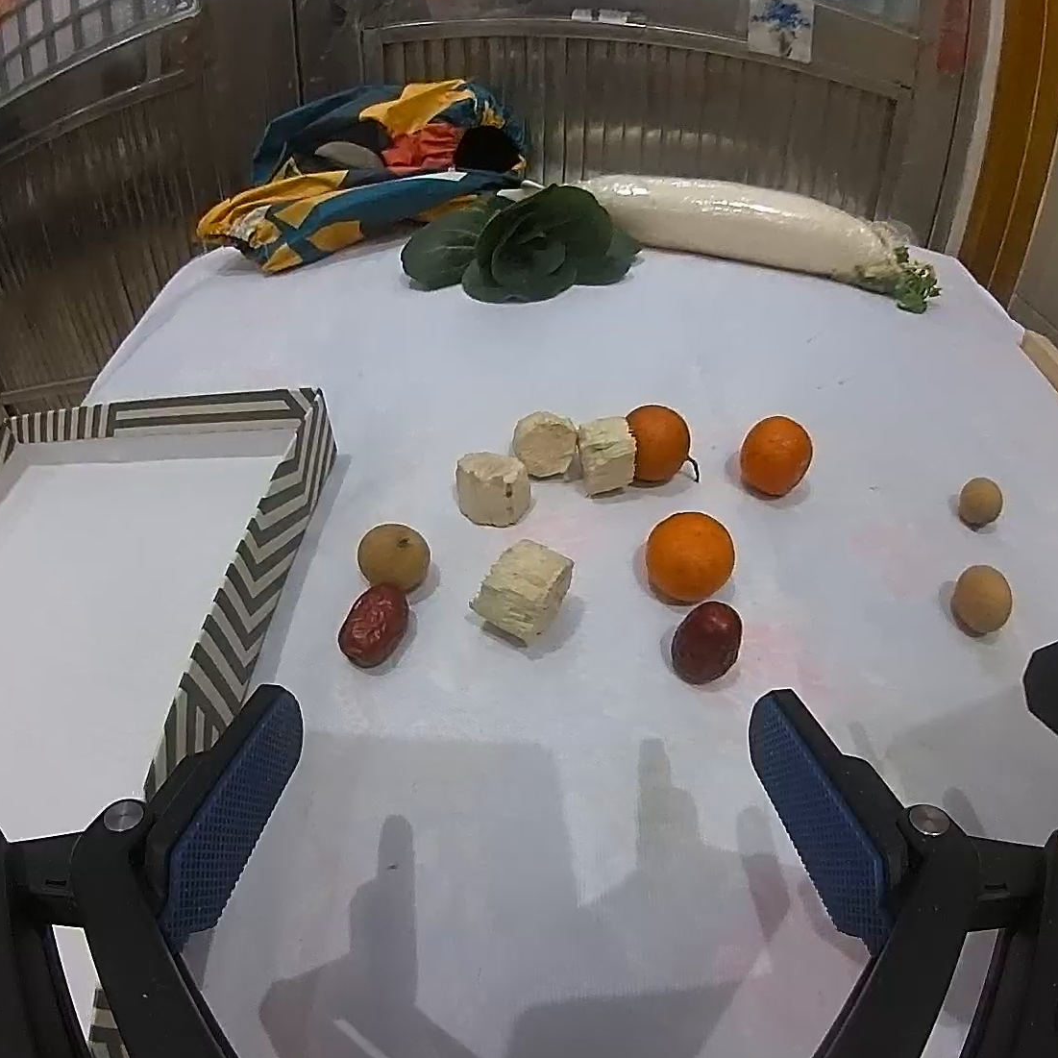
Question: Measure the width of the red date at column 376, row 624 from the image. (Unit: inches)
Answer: Around 0.8 in, I'd say.

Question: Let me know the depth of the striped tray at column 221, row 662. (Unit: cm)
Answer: That's 16.1 cm.

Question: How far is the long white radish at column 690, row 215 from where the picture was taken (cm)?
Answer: 41.8 cm from the camera.

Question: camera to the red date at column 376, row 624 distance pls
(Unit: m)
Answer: Looks like 0.185 m.

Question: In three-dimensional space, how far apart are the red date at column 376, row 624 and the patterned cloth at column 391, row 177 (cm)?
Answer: I'd say 43.7 cm.

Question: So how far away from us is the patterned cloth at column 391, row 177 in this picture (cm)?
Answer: Roughly 44.1 cm.

